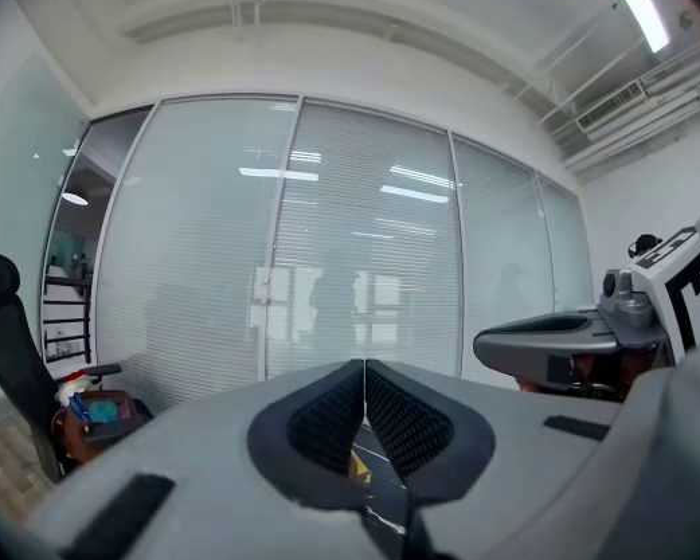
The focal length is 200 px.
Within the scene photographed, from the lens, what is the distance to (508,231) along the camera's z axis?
122.8 centimetres

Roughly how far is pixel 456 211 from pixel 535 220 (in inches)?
36.81

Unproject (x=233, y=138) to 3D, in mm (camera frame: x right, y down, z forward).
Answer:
(-692, -800, 926)

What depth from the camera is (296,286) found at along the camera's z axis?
3.126 ft

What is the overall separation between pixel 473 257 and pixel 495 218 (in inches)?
15.90

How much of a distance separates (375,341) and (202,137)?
5.027ft

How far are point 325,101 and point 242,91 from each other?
571 mm

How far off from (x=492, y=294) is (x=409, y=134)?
4.016 ft

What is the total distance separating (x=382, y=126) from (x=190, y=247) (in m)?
1.35

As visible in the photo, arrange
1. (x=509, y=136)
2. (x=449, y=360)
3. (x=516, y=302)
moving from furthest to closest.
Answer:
(x=509, y=136)
(x=516, y=302)
(x=449, y=360)

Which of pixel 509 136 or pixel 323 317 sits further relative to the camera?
pixel 509 136

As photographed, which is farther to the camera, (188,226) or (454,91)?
(454,91)

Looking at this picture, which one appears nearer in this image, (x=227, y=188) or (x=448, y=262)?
(x=227, y=188)

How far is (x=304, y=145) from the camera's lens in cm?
100.7

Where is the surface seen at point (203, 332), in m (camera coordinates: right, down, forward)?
(-0.695, 0.259, 0.849)

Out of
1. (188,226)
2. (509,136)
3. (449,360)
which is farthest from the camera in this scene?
(509,136)

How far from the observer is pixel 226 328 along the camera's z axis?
87.4 centimetres

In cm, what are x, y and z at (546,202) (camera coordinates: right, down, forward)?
(189.4, -71.9, 137.1)

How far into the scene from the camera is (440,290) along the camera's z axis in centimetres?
109.2

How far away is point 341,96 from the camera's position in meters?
1.07

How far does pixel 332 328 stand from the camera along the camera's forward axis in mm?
970

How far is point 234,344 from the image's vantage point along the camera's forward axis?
2.873ft

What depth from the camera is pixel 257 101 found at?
96.5 centimetres
